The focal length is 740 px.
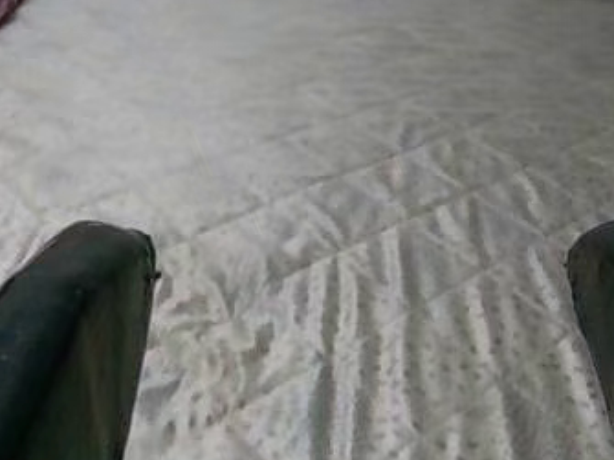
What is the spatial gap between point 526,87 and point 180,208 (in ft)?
1.717

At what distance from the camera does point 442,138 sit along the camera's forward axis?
86.3 centimetres

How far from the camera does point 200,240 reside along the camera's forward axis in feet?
2.250

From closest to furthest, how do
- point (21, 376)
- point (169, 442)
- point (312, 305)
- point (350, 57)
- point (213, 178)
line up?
point (21, 376) → point (169, 442) → point (312, 305) → point (213, 178) → point (350, 57)

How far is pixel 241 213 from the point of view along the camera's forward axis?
72.3 centimetres

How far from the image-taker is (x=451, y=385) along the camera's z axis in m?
0.574

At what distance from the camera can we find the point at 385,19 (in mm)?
1133

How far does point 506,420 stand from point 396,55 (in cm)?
61.0

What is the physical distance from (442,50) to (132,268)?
102.3cm

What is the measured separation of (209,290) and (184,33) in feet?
1.715

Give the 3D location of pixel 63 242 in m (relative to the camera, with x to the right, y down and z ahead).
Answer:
(-0.029, 0.001, 0.089)

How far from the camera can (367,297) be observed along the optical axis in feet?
2.112

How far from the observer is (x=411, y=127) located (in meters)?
0.876

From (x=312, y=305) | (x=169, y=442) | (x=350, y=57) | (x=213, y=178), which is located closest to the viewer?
(x=169, y=442)

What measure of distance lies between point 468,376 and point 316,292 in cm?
14.5

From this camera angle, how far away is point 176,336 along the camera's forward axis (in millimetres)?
591

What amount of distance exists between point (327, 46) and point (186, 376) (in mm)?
613

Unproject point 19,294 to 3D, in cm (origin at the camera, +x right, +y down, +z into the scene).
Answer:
(-2.8, 0.6, 7.4)

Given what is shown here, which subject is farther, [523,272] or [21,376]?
[523,272]

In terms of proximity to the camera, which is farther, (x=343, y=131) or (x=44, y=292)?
(x=343, y=131)

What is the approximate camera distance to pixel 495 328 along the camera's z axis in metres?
0.627

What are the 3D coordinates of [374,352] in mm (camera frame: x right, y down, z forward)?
(54, 96, 593)

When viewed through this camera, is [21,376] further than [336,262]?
No
